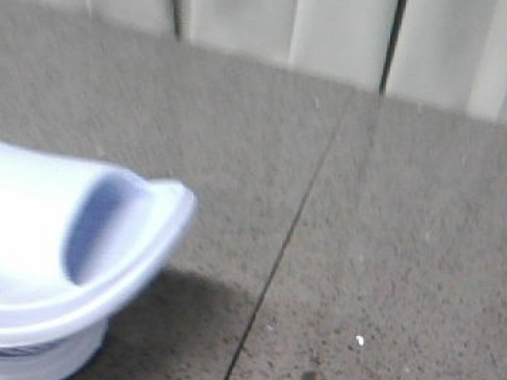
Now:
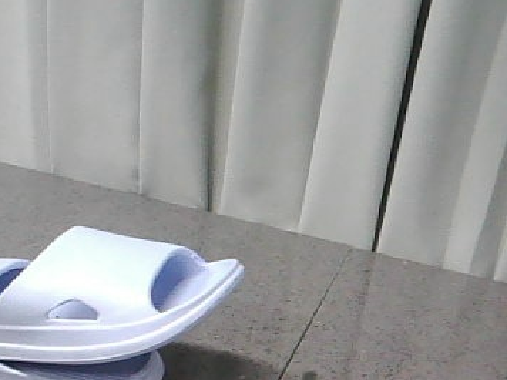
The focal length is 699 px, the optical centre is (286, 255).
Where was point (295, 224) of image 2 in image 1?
[285, 54]
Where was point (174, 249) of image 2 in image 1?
[100, 171]
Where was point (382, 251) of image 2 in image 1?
[392, 92]
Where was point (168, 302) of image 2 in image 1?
[93, 258]
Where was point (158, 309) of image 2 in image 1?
[76, 281]
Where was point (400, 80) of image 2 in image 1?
out of view
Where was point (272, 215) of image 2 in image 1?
[257, 44]
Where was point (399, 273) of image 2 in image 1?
[412, 128]
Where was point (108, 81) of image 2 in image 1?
out of view
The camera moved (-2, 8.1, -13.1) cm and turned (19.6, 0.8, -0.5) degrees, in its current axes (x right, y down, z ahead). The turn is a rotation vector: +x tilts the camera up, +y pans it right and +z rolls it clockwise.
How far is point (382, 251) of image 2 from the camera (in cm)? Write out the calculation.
Same point in image 1: (392, 92)
Lens distortion: small
Without the rotation = (392, 92) rotated by (-19.6, -0.8, 0.5) degrees = (380, 335)
Parallax in y = 335 - 251 = 84 px
Pixels from centre = 335 - 255 = 80 px
Depth = (focal length · move down - pixels from centre · move ahead) / parallax = (699 · 8.1 - 80 · (-13.1)) / 84 = (5661.9 - (-1048)) / 84 = 6709.9 / 84 = 79.9 cm
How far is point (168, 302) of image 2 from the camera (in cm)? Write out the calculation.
Same point in image 1: (93, 258)
Lens distortion: small
Without the rotation = (93, 258) rotated by (-19.6, -0.8, 0.5) degrees = (69, 506)
Parallax in y = 506 - 302 = 204 px
Pixels from centre = 506 - 255 = 251 px
Depth = (focal length · move down - pixels from centre · move ahead) / parallax = (699 · 8.1 - 251 · (-13.1)) / 204 = (5661.9 - (-3288.1)) / 204 = 8950 / 204 = 43.9 cm
